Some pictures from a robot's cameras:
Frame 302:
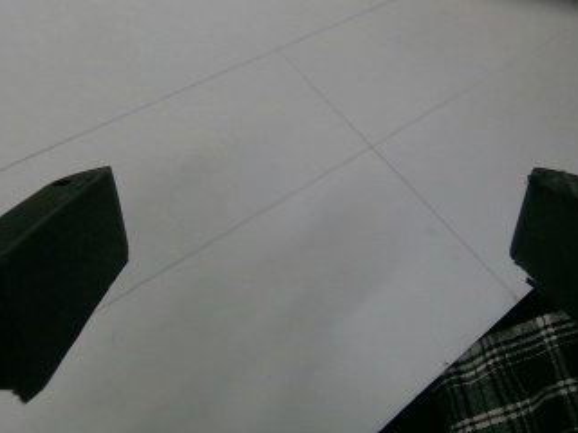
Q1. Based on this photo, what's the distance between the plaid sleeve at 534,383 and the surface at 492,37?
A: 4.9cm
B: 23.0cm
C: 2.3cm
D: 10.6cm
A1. B

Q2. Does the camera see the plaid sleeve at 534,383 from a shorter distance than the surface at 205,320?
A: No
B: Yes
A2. A

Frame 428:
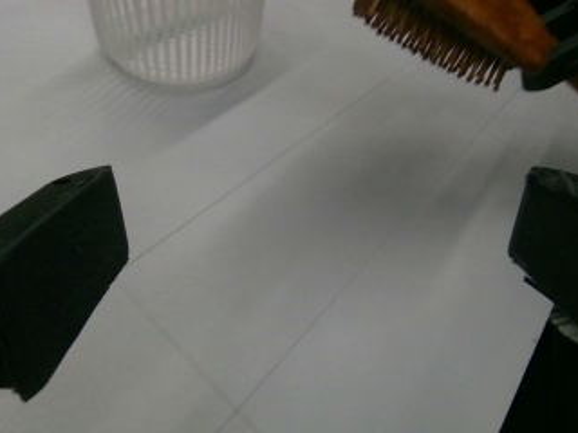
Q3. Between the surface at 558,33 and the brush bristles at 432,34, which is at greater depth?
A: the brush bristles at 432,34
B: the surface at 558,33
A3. B

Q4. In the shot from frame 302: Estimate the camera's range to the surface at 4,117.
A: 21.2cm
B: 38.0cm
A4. A

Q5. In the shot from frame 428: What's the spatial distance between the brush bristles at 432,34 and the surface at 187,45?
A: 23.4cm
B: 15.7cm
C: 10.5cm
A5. B

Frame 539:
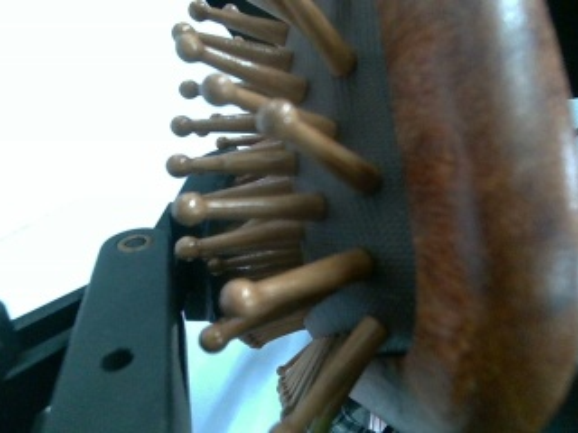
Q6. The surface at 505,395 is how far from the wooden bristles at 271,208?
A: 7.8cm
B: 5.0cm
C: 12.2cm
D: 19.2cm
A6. B

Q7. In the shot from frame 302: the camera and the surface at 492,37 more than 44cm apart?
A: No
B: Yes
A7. A

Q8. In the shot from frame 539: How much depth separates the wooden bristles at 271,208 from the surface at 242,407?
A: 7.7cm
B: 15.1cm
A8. B

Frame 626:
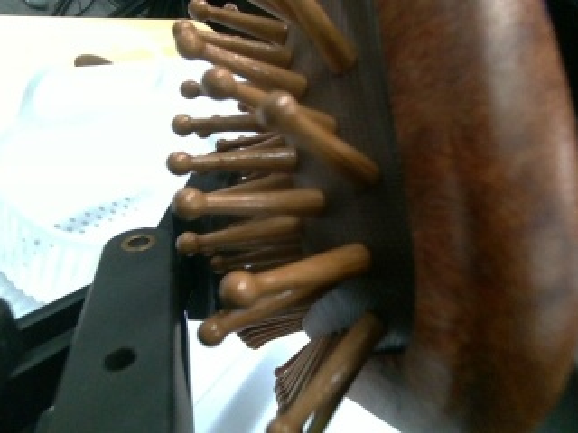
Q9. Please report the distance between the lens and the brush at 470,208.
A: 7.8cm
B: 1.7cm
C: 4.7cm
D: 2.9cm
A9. C

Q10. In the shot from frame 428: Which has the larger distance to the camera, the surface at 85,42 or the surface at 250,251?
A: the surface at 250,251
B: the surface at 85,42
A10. B

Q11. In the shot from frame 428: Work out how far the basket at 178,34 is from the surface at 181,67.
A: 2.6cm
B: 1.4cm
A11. A

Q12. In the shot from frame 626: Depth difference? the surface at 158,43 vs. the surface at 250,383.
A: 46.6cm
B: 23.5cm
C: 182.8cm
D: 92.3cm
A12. B

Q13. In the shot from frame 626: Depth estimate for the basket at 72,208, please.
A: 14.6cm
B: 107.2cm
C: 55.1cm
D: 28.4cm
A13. D

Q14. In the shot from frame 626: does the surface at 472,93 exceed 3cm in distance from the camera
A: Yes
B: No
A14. A

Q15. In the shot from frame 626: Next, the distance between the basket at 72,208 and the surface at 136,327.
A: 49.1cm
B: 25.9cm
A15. B

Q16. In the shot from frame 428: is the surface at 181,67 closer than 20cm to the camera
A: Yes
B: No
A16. B

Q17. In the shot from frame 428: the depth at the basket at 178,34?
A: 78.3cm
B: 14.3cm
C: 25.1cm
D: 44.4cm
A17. C

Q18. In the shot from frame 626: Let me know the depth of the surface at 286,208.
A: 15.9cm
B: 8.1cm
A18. B

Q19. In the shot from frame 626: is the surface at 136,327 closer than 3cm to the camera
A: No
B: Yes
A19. A

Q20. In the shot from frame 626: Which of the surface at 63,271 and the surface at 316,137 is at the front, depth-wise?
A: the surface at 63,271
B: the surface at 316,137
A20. B

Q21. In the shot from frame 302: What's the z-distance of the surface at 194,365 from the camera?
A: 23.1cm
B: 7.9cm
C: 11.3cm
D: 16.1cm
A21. D

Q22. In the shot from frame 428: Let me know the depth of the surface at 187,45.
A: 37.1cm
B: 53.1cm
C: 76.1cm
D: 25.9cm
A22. D

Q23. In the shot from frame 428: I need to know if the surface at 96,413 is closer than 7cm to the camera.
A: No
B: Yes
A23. A

